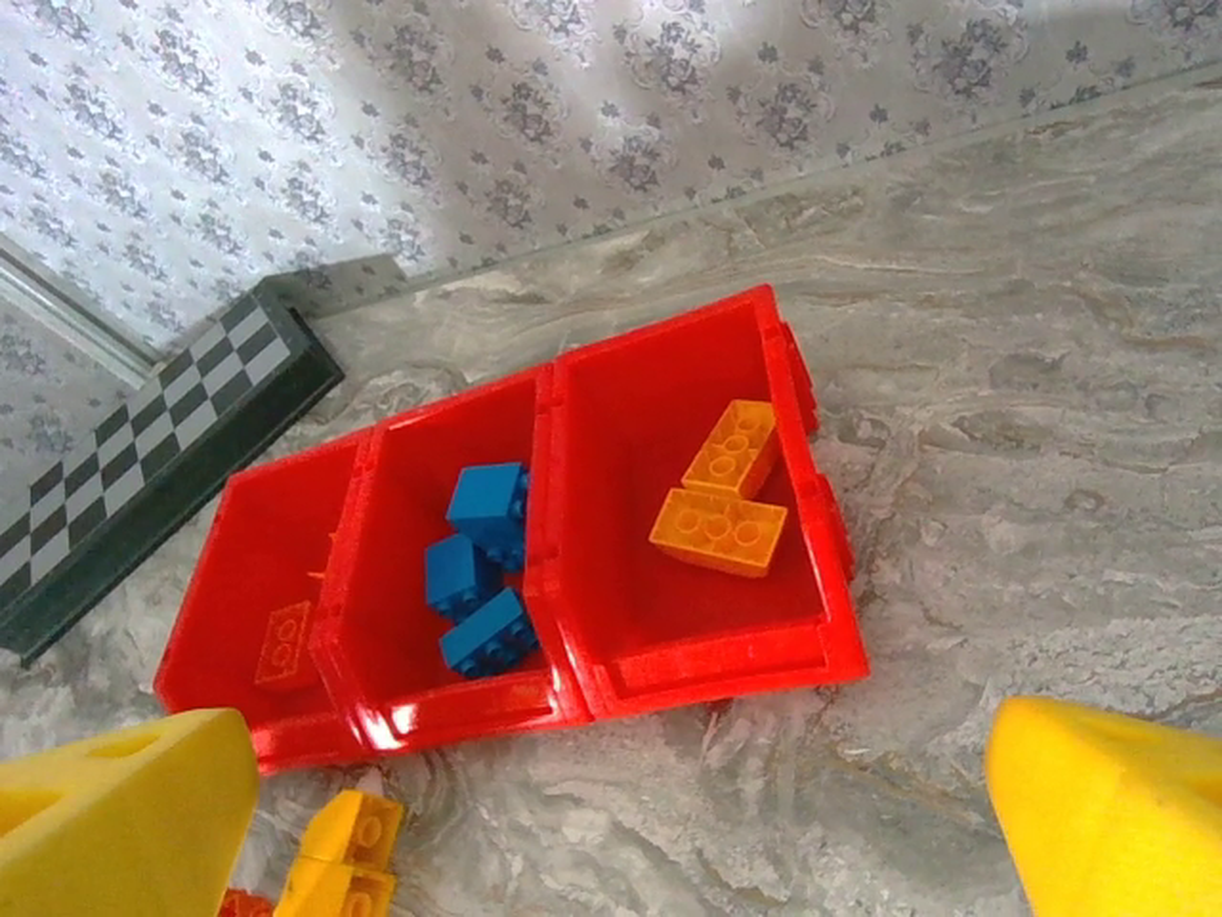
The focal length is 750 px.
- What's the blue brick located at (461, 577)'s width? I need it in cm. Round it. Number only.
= 4
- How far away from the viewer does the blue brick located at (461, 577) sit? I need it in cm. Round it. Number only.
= 40
